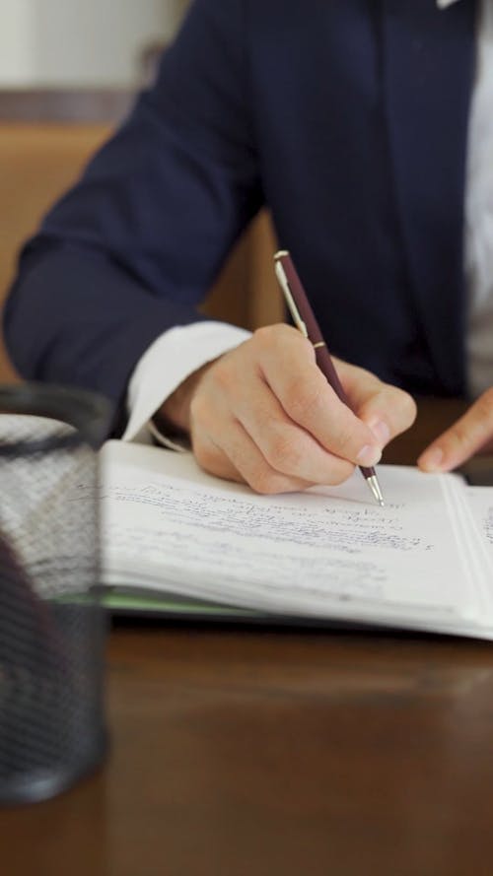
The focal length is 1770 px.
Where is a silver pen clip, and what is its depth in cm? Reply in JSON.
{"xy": [289, 296], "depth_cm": 78.9}
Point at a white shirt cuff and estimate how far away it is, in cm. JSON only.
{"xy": [173, 369], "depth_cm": 88.0}
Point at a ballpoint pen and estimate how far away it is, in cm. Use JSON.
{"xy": [316, 340], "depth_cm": 77.7}
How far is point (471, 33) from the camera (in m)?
1.022
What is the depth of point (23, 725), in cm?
51.8
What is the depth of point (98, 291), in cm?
101.4
